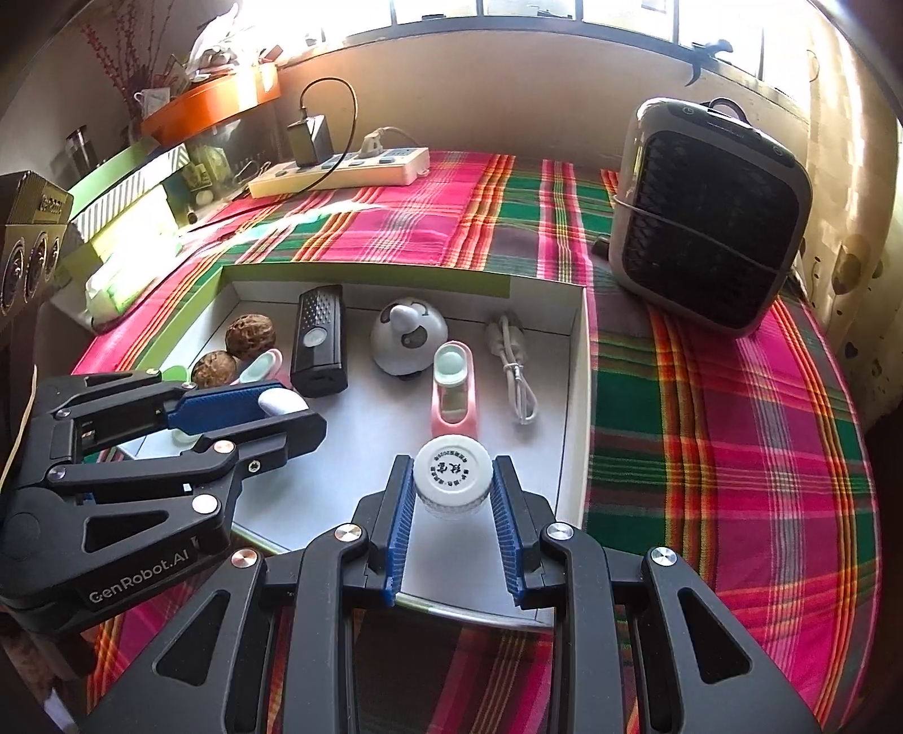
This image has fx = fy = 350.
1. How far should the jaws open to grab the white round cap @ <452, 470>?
About 2.6 cm
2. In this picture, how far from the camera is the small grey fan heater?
About 12.4 cm
